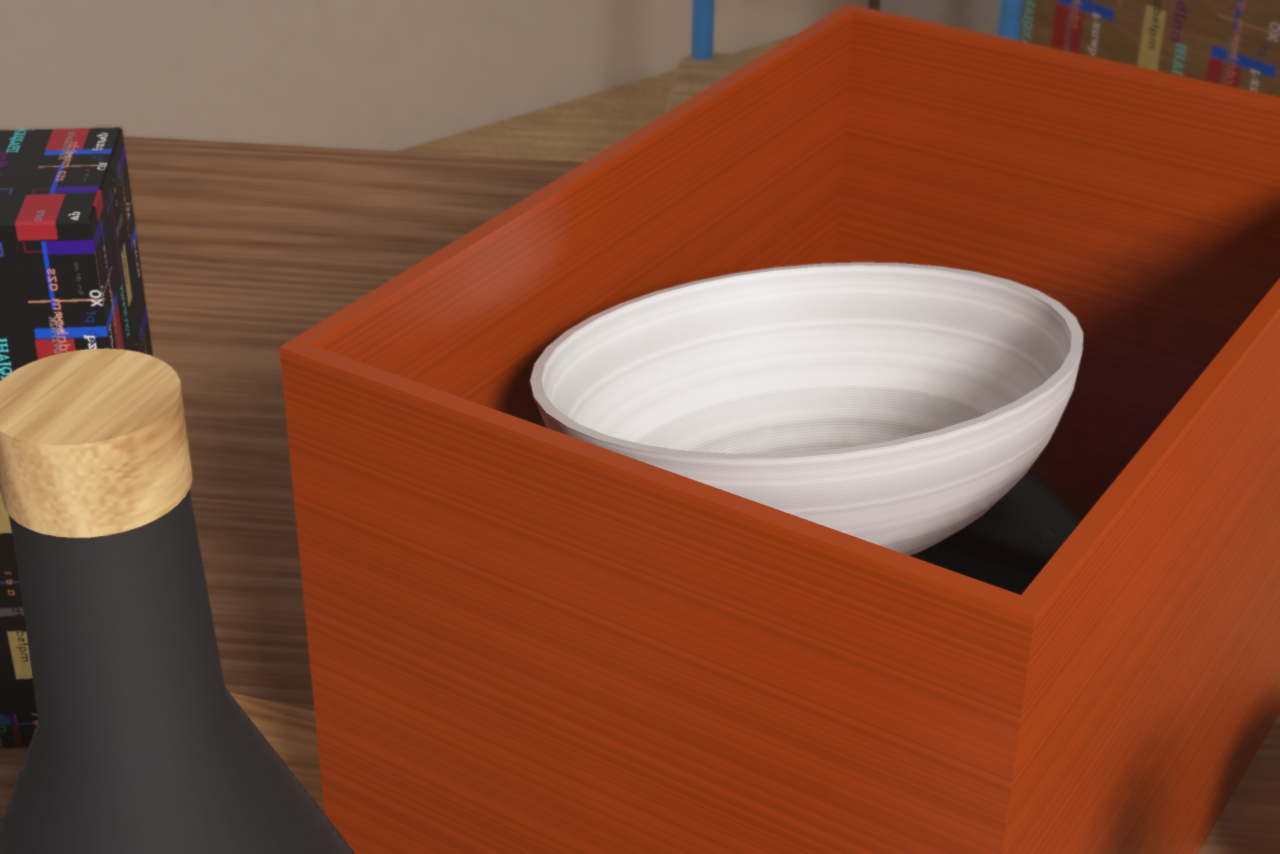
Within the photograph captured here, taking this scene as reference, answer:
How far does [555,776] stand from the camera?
50.8cm

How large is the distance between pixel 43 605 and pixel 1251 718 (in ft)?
1.525

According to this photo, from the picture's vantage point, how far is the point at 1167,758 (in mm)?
565

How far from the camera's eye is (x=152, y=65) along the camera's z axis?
304.8 cm

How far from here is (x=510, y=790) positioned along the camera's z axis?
52.1 centimetres

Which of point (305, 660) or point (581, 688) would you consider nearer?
point (581, 688)

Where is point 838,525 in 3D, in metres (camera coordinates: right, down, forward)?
(0.048, 0.024, 0.486)

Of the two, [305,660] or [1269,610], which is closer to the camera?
[1269,610]

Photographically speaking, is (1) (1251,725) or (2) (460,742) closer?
(2) (460,742)

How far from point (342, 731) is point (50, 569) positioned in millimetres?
241

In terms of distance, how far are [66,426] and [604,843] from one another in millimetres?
241

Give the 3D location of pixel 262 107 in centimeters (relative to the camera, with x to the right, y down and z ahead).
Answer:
(-60.4, -51.2, 320.4)

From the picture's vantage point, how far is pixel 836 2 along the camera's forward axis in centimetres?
394.0

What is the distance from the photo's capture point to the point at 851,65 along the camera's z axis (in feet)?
2.340

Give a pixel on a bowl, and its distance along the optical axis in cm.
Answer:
[827, 390], 60.2 cm

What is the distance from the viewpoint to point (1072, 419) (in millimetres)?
728

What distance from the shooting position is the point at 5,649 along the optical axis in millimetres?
674

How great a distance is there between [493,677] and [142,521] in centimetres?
20.0
